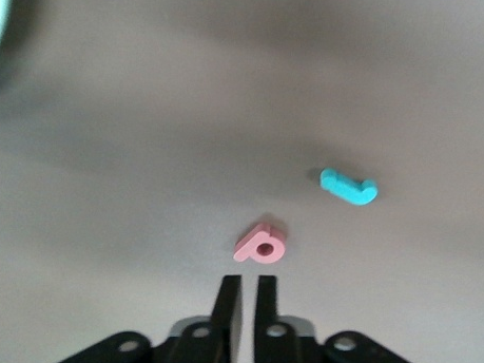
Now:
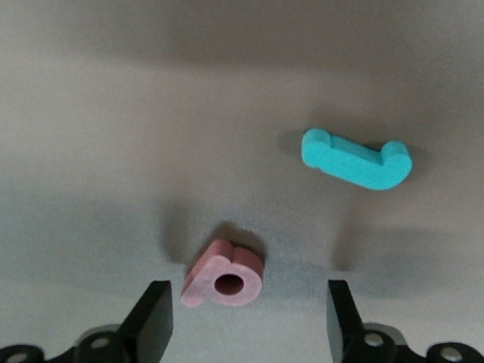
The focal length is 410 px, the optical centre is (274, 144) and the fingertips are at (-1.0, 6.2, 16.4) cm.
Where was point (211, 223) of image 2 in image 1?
[259, 212]
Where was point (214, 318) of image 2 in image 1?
[253, 268]
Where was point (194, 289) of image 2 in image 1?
[243, 251]
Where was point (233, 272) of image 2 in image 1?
[269, 242]
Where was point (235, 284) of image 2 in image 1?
[268, 249]
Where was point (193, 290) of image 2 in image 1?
[242, 251]
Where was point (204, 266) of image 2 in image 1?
[252, 237]
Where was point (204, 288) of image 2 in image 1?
[249, 250]
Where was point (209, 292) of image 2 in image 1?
[252, 253]
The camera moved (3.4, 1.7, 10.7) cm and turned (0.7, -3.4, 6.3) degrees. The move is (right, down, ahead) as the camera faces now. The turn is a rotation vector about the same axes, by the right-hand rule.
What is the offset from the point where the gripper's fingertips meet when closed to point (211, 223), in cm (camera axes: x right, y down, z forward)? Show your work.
Match in image 1: (259, 212)
Lens distortion: small
With the camera's turn undone = (259, 212) rotated by (-0.7, 3.4, -6.3) degrees = (291, 217)
Disparity in x = 291 - 211 = 80 px
Pixels from centre = 291 - 274 = 17 px
Depth = (focal length * move right - pixels from centre * move ahead) / disparity = (410 * 3.4 - 17 * 10.7) / 80 = (1394 - 181.9) / 80 = 1212.1 / 80 = 15.2 cm
Right of the camera = (x - centre x) * depth / focal length = (211 - 274) * 15.2 / 410 = -2.3 cm
Down from the camera = (y - centre y) * depth / focal length = (223 - 144) * 15.2 / 410 = 2.9 cm
Offset = (right, down, depth) - fingertips = (-2.3, 2.9, 15.2) - (-1.0, 6.2, 16.4) = (-1.3, -3.3, -1.2) cm
Between the fingers? no
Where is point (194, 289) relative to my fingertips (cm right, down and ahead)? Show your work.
Match in image 1: (243, 251)
Lens distortion: small
With the camera's turn undone = (243, 251) rotated by (-0.7, 3.4, -6.3) degrees = (279, 258)
Disparity in x = 279 - 194 = 85 px
Pixels from centre = 279 - 274 = 5 px
Depth = (focal length * move right - pixels from centre * move ahead) / disparity = (410 * 3.4 - 5 * 10.7) / 85 = (1394 - 53.5) / 85 = 1340.5 / 85 = 15.8 cm
Right of the camera = (x - centre x) * depth / focal length = (194 - 274) * 15.8 / 410 = -3.1 cm
Down from the camera = (y - centre y) * depth / focal length = (289 - 144) * 15.8 / 410 = 5.6 cm
Offset = (right, down, depth) - fingertips = (-3.1, 5.6, 15.8) - (-1.0, 6.2, 16.4) = (-2.1, -0.6, -0.6) cm
Between the fingers? maybe
